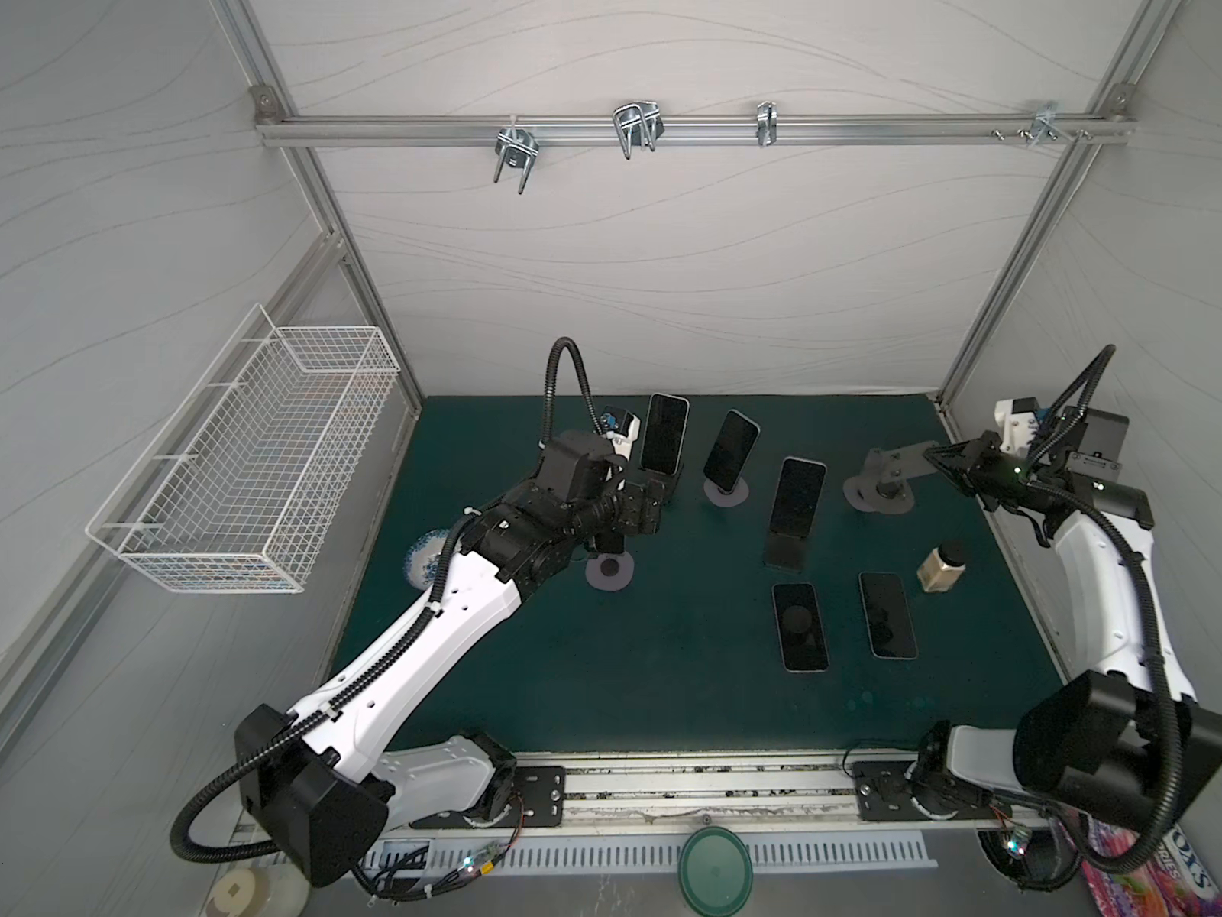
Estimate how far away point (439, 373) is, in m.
1.19
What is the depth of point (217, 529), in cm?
65.5
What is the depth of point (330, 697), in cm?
41.5
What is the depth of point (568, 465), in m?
0.54
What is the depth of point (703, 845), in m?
0.63
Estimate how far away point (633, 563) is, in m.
0.99
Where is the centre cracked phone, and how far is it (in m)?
(795, 603), 0.939 m
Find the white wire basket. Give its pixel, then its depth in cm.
(245, 490), 69.5 cm
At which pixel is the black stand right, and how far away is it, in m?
(777, 554), 1.011 m
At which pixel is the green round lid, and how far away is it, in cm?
(716, 863), 61.9 cm
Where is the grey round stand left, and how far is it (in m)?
(608, 571), 0.978 m
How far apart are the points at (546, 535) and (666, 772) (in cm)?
46.1
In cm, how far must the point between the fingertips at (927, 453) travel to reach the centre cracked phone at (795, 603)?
32.8
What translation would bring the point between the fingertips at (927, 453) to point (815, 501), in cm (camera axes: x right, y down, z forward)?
-12.4, 8.1, 13.4
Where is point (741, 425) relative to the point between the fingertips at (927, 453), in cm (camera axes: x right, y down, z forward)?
-24.0, -4.8, 17.6
